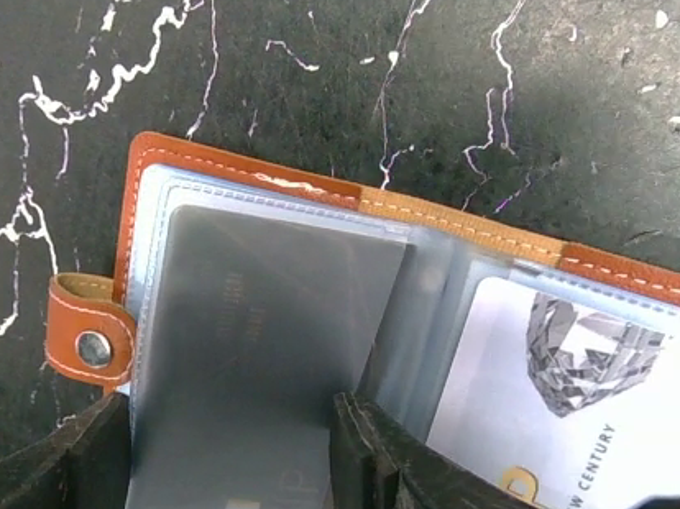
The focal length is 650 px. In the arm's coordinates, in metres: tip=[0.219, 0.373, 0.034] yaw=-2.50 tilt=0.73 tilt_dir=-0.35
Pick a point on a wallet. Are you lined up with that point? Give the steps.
Wallet: at (600, 383)
Where the gripper would land if lowered straight down: (232, 405)
Error right in the image ~ 0.075 m
Error up in the image ~ 0.015 m
Image right, in the arm's axes = (cos(yaw), sin(yaw)) = (cos(-2.50), sin(-2.50)) = (-0.801, -0.598)
Image up, in the arm's axes = (-sin(yaw), cos(yaw)) = (0.598, -0.801)
Move = error right * image right + error up * image up = 0.075 * (-0.801, -0.598) + 0.015 * (0.598, -0.801) = (-0.051, -0.057) m
Target = tip + move = (0.219, 0.373) + (-0.051, -0.057) = (0.168, 0.316) m
Distance to move = sqrt((-0.051)**2 + (-0.057)**2) = 0.076 m
Lined up (within 0.02 m)? 0.076 >= 0.02, so no
